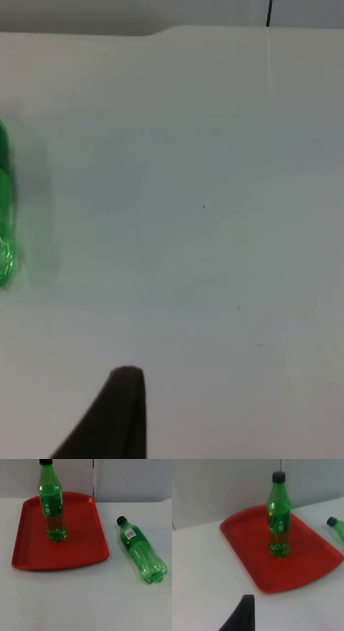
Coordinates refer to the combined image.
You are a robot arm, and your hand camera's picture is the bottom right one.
the upright bottle @ [278, 516] range from camera: 52.0 cm
the upright bottle @ [278, 516] width: 5.5 cm
